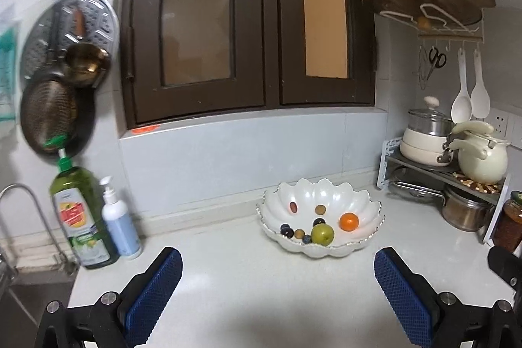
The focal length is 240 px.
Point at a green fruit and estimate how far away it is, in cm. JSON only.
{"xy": [322, 235], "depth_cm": 45.7}
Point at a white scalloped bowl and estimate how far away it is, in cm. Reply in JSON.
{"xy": [338, 199], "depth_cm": 60.6}
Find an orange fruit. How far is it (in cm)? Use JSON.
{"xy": [349, 221], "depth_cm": 51.1}
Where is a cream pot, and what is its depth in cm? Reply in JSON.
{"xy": [474, 148], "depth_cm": 39.6}
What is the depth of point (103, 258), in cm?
38.8
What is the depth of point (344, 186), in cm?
61.0
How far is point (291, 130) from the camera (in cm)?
58.5
